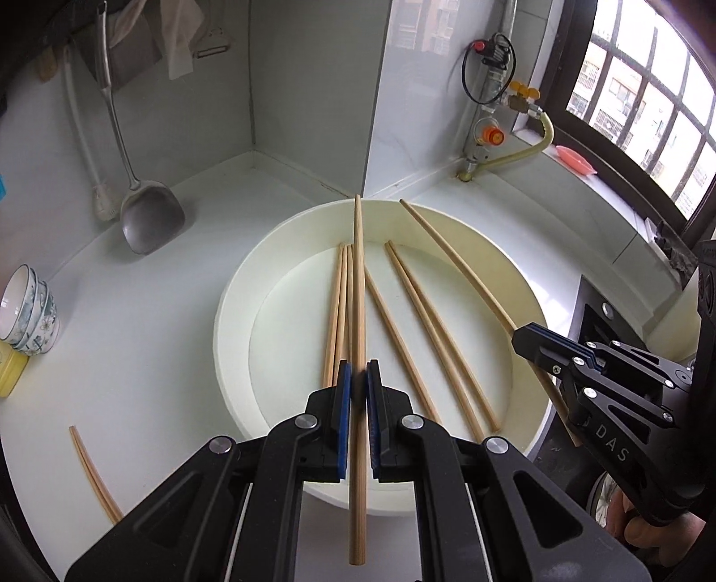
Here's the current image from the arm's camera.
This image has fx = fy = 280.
When the metal spatula at (150, 220) and the long wooden chopstick at (358, 287) are compared by camera distance, the farther is the metal spatula.
The round cream basin at (233, 291) is at a depth of 20.8 centimeters.
Of the spot at pixel (248, 128) and the spot at pixel (277, 327), the camera is farther from the spot at pixel (248, 128).
Of the spot at pixel (400, 281) and the spot at pixel (318, 425), the one with the larger depth is the spot at pixel (400, 281).
Weighing the spot at pixel (379, 340) against the spot at pixel (399, 140) for camera distance, the nearer is the spot at pixel (379, 340).
In camera coordinates, the spot at pixel (220, 287) has a depth of 29.9 centimeters.
The actual distance between the spot at pixel (248, 128) and the metal spatula at (150, 220) is close to 24.4 centimeters.
